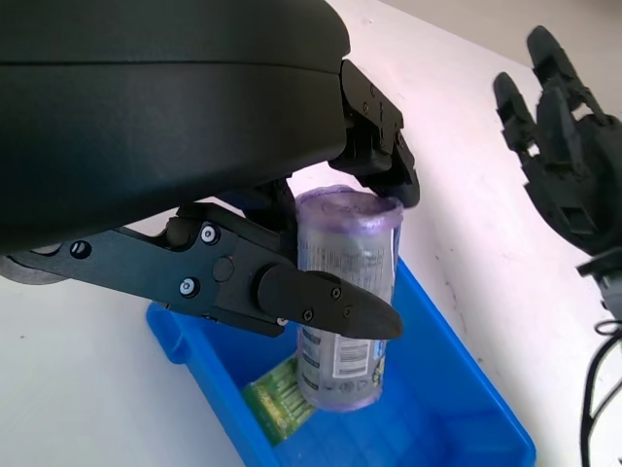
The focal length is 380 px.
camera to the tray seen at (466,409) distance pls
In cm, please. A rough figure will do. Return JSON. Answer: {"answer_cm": 27}
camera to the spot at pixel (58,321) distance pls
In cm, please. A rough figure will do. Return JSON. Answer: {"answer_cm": 22}
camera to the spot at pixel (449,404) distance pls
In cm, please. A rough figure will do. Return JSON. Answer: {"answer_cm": 28}
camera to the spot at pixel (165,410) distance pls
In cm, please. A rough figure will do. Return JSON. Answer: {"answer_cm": 22}
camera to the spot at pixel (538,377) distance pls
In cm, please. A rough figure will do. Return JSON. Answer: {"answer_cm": 38}
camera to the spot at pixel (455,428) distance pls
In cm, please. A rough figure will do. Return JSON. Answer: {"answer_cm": 28}
